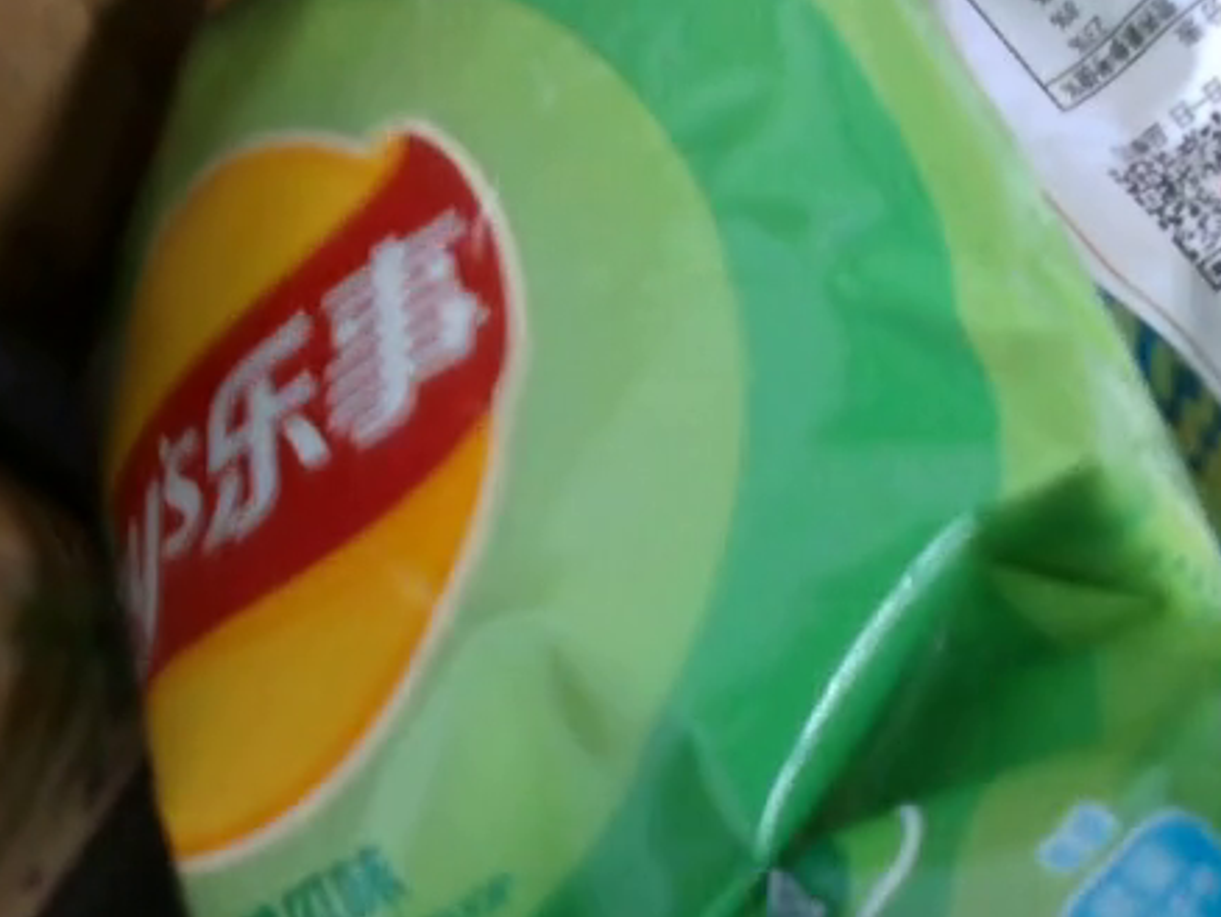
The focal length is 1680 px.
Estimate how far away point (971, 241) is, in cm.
12.5
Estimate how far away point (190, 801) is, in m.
0.135
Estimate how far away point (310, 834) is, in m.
0.129
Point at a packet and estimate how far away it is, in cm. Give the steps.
Position in the image: (628, 399)
Edges: (137, 648), (1091, 648)
Apparent size = 1091 - 137 = 954 px
True size ≈ 7.5 cm
Distance = focal length × true size / apparent size = 1680 × 7.5 / 954 = 13.2 cm
